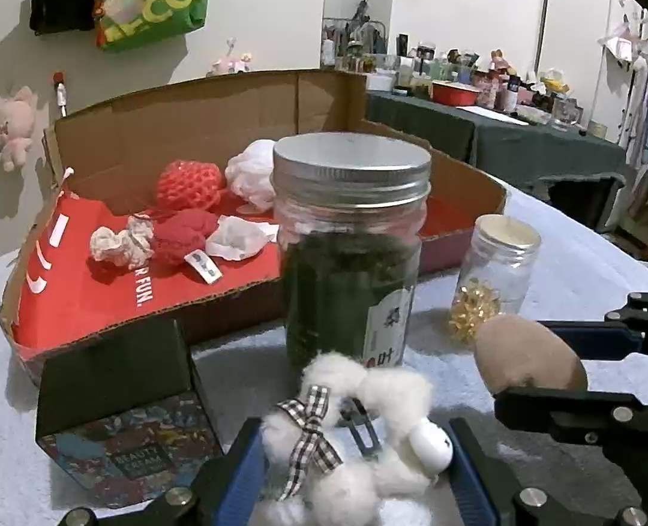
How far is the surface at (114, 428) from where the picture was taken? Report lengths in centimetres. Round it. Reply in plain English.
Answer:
10 cm.
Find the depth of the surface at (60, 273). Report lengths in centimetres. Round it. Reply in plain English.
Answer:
It's 24 cm away.
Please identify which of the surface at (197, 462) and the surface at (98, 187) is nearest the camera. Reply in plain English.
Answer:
The surface at (197, 462) is nearer the lens.
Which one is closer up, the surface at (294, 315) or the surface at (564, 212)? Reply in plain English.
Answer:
Going with the surface at (294, 315).
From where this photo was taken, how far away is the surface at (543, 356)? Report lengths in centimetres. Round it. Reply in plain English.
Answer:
Approximately 12 cm.
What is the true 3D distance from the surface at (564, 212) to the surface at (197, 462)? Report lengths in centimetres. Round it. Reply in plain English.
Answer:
194 cm or so.
